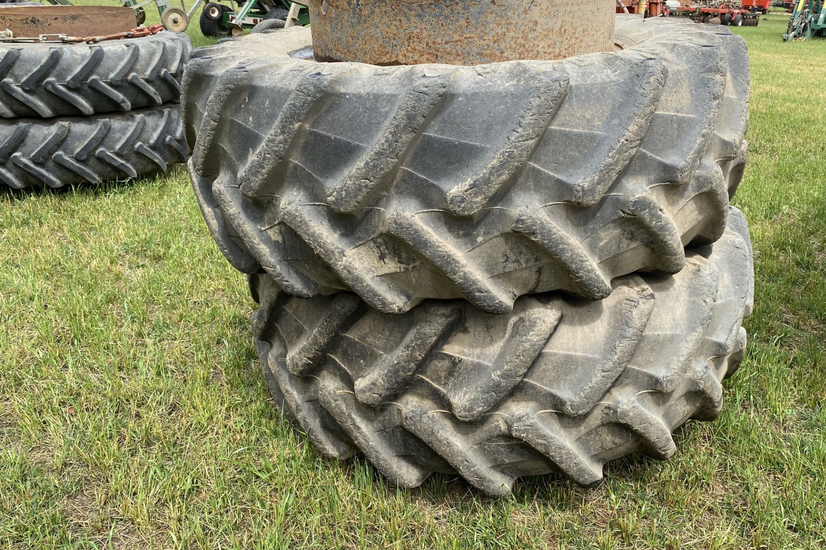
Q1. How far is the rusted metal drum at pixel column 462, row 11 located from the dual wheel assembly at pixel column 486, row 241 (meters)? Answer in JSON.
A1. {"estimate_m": 0.74}

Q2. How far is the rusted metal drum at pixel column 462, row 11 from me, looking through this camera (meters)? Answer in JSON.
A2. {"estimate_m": 2.72}

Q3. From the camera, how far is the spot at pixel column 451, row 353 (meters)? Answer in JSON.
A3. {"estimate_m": 2.70}

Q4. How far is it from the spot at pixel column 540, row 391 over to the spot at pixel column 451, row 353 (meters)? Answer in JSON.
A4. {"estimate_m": 0.29}

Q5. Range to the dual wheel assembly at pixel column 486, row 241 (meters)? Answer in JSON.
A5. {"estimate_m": 2.48}

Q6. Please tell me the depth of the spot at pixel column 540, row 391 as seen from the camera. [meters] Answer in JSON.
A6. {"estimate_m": 2.68}

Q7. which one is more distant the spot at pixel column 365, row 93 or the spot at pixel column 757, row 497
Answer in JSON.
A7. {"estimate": "spot at pixel column 757, row 497"}

